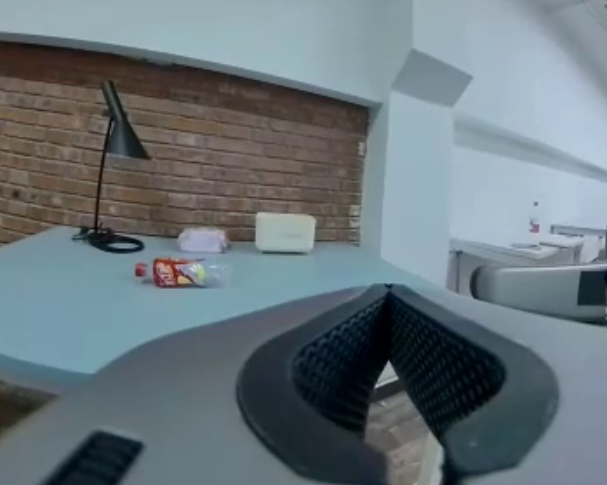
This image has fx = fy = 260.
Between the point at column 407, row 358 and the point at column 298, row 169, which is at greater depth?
The point at column 298, row 169
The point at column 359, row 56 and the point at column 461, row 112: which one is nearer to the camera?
The point at column 359, row 56
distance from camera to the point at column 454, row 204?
~1395 mm
